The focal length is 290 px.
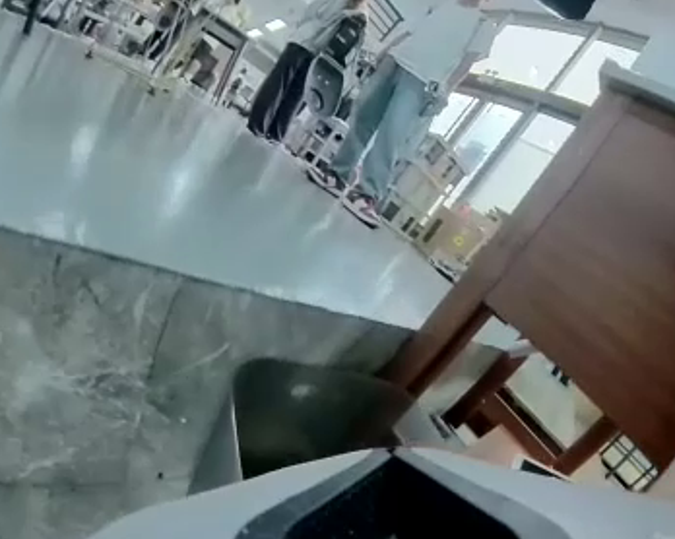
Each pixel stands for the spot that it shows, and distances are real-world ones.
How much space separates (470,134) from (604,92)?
13.649 ft

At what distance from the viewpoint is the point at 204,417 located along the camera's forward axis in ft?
0.82

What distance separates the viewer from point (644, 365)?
19.5 cm

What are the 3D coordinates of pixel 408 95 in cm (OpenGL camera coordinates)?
(32.5, 87.4, -134.2)

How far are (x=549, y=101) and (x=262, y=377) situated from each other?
4.45 meters

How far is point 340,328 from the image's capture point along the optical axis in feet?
1.01

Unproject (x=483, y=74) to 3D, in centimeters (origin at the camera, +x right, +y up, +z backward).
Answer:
(212.6, 309.9, -380.5)

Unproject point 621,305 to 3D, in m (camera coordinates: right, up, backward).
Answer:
(0.306, -0.030, -0.228)

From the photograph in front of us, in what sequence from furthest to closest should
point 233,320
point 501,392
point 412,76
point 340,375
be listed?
point 412,76 → point 501,392 → point 340,375 → point 233,320

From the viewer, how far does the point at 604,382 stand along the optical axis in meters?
0.22

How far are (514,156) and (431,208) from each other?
163.2 centimetres

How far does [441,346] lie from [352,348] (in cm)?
12.8

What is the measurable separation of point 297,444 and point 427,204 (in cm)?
263.6

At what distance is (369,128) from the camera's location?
57.15 inches

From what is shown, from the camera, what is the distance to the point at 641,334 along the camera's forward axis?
206 mm

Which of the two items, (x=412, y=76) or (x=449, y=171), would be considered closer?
(x=412, y=76)

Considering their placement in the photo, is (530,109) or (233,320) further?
(530,109)

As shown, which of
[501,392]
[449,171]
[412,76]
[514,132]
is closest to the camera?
[501,392]

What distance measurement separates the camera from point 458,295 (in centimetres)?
36.9

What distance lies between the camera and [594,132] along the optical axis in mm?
280

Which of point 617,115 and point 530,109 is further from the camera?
point 530,109

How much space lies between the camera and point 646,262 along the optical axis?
21.6 centimetres

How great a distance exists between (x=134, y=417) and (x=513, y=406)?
1010 millimetres
